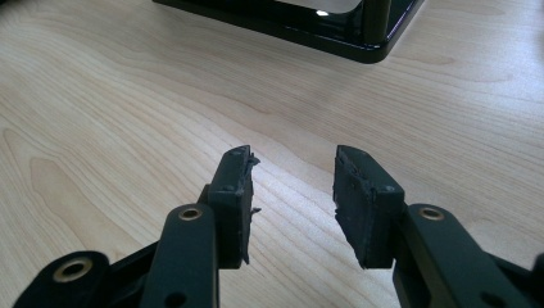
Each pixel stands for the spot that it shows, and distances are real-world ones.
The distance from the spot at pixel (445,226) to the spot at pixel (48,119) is 30cm.
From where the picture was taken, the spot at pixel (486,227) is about 13cm away.
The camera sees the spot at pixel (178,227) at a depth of 7cm.
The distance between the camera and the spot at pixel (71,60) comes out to 28cm.
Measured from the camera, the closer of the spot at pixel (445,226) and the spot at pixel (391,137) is the spot at pixel (445,226).
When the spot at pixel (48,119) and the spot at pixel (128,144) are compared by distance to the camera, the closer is the spot at pixel (128,144).
